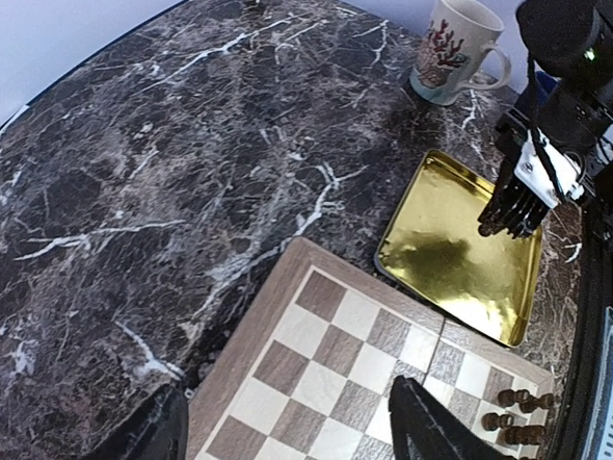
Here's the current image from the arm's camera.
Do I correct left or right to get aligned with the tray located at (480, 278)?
Right
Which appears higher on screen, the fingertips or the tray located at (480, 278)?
The tray located at (480, 278)
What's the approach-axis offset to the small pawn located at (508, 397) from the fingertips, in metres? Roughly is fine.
Roughly 0.08 m
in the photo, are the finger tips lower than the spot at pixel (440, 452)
No
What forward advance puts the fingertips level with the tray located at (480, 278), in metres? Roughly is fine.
Roughly 0.20 m
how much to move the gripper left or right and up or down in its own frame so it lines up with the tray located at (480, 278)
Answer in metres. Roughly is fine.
Right by 0.19 m; down by 0.10 m
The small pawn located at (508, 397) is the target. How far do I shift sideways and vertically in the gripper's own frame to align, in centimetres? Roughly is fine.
Right by 18 cm; down by 14 cm
